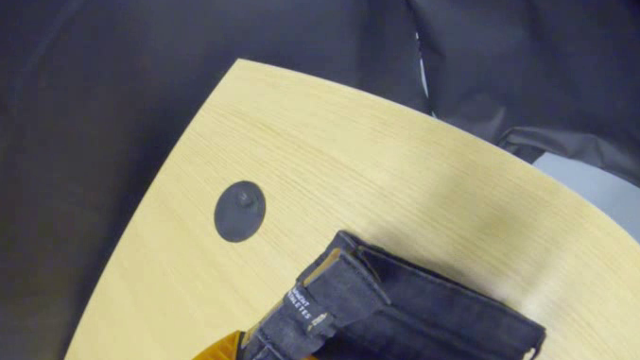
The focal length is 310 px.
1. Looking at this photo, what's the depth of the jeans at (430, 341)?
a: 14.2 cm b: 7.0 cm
a
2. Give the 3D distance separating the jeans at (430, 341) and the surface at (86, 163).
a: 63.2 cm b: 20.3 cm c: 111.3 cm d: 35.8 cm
d
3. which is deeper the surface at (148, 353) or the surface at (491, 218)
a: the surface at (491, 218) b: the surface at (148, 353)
b
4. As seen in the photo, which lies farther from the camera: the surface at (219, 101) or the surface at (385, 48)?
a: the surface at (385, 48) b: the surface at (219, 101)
a
